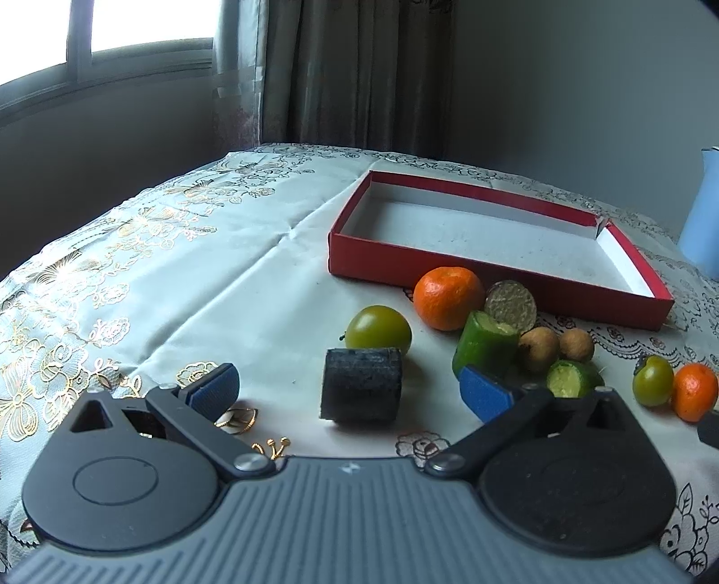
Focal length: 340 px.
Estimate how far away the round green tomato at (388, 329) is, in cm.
17.5
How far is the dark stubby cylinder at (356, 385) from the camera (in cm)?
14.2
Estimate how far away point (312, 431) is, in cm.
14.0
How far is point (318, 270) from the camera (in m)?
0.262
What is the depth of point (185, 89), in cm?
67.6
